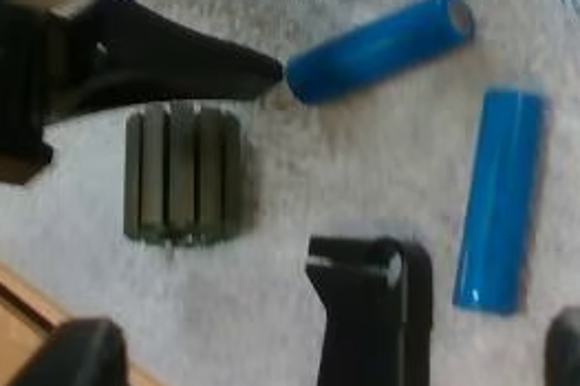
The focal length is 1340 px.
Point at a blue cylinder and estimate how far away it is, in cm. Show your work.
Position in the image: (422, 31)
Edges: (368, 22), (390, 73)
Size in the image = sqrt((390 - 368)^2 + (73 - 22)^2) = 56 px
Real size: about 1.8 cm
Distance from the camera = focal length * real size / size in the image = 1340 * 1.8 / 56 = 43.1 cm
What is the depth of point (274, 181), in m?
0.464
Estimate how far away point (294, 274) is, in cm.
44.6
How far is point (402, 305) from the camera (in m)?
0.402
